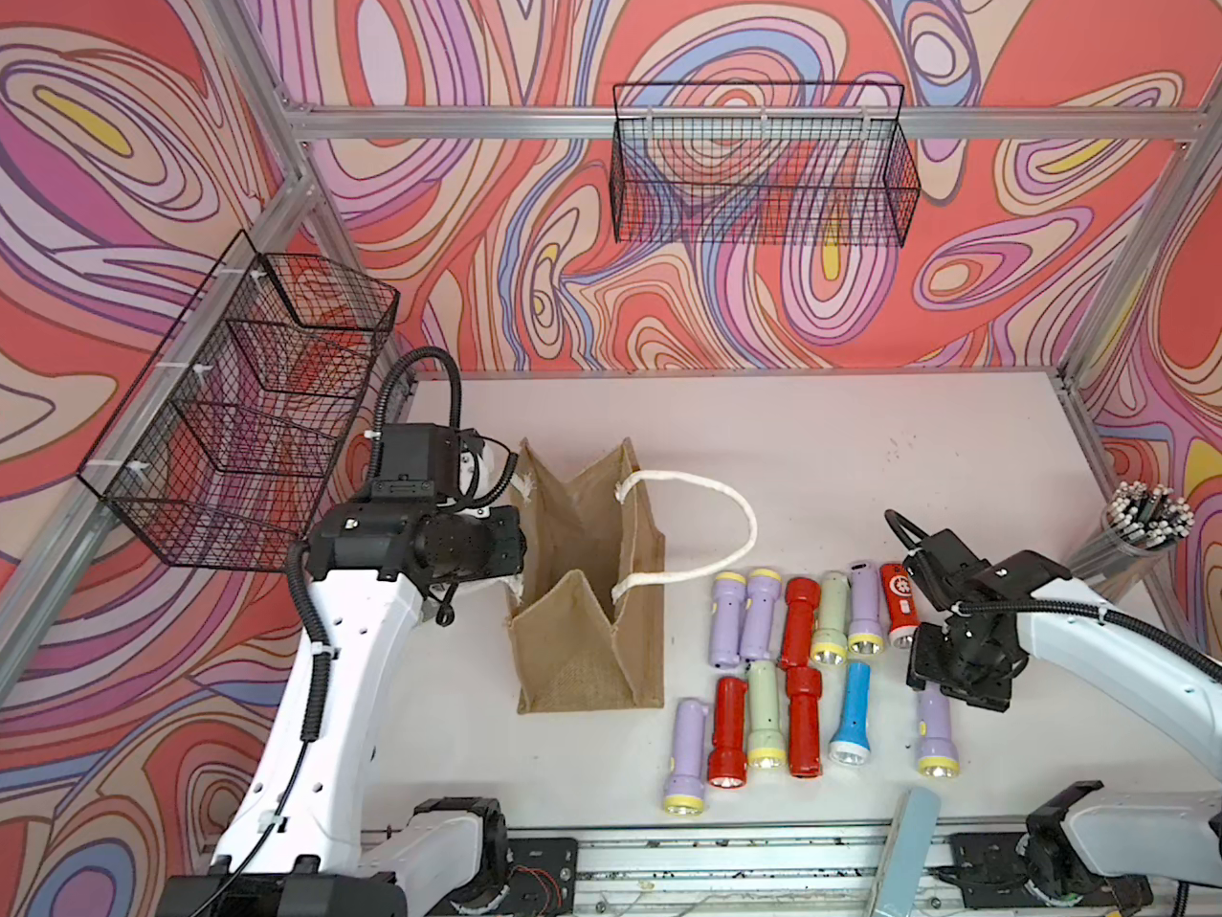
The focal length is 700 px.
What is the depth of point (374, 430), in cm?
57.4
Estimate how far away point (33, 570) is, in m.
0.57
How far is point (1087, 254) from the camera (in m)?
1.09
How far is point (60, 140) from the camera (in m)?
0.61
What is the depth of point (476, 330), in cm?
119.1
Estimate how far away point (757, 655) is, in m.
0.88
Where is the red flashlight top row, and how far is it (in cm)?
(804, 595), 92.5 cm
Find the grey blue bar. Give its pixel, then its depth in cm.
(911, 836), 73.2 cm
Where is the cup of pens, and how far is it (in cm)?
(1146, 514), 86.4 cm
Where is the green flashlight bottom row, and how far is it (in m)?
(765, 685), 0.851 m
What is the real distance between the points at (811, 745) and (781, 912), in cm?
16.8
